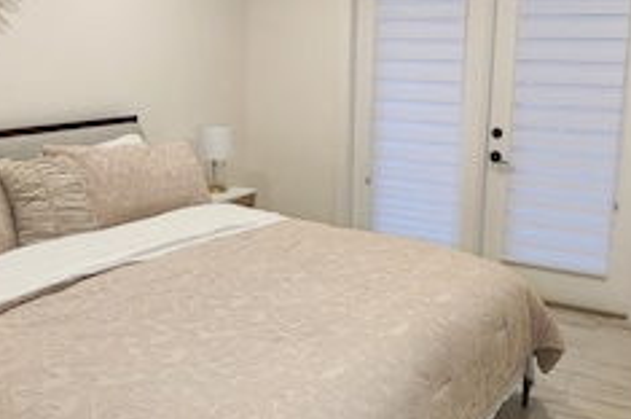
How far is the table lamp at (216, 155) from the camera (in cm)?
410.5
